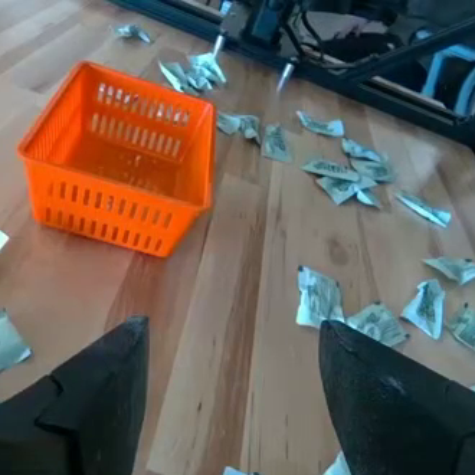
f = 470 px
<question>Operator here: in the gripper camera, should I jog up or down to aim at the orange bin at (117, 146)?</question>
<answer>up</answer>
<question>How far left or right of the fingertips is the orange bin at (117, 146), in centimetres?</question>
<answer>8.0 centimeters to the left</answer>
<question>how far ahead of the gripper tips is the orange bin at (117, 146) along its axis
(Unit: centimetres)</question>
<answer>30.5 centimeters</answer>
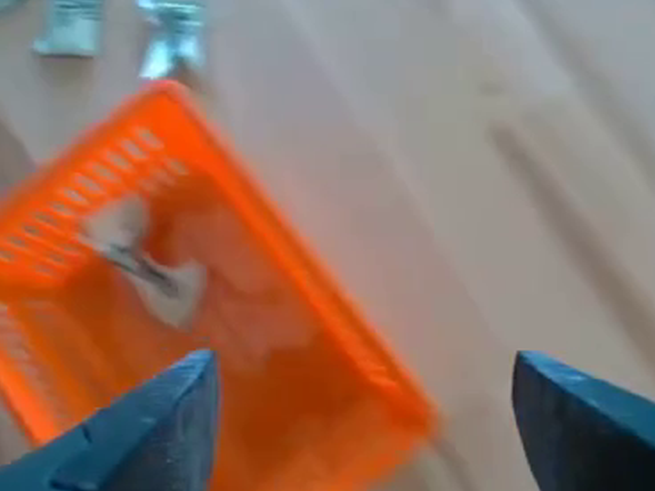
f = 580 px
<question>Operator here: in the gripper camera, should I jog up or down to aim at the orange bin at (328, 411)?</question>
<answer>down</answer>
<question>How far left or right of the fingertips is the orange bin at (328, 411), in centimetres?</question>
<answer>0.7 centimeters to the left</answer>
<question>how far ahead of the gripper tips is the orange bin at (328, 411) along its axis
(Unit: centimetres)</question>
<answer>10.7 centimeters</answer>
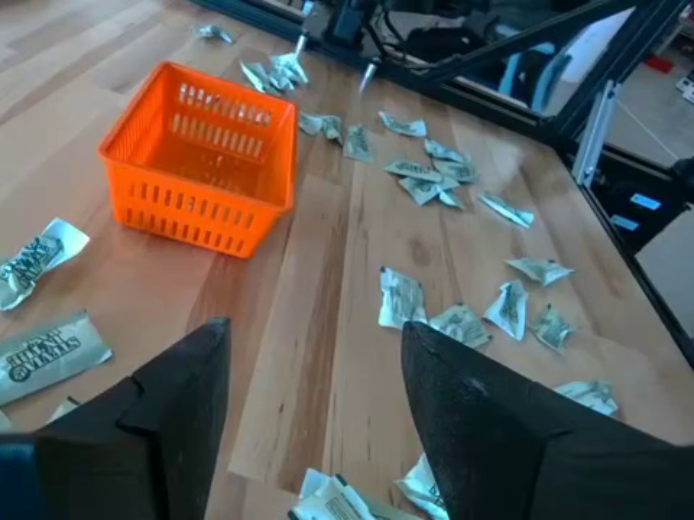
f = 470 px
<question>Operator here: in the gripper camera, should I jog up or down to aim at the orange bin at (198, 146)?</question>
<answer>up</answer>
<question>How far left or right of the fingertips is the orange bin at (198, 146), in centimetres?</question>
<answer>8.0 centimeters to the left</answer>
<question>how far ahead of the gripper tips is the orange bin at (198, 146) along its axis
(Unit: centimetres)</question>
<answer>30.5 centimeters</answer>
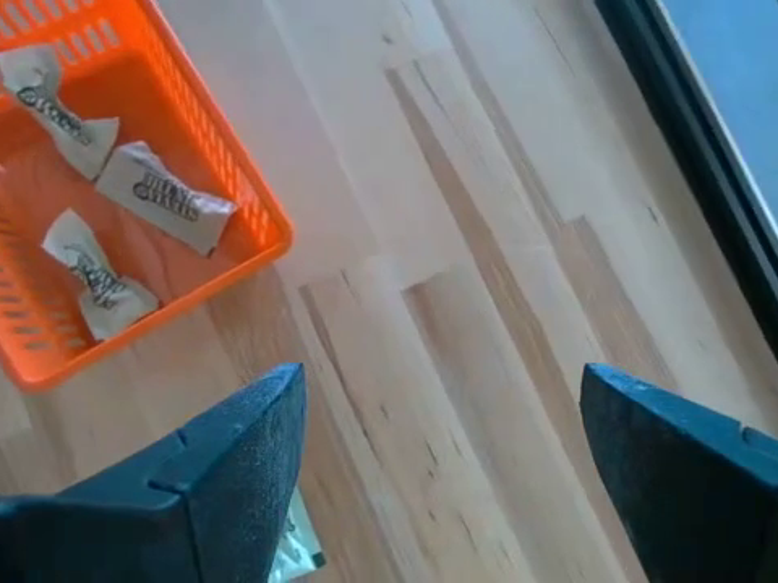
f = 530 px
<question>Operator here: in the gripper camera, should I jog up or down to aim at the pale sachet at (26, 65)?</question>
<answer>up</answer>
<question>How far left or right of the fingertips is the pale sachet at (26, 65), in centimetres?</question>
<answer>17.5 centimeters to the left</answer>
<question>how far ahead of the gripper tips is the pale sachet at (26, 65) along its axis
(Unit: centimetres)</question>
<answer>15.2 centimeters</answer>
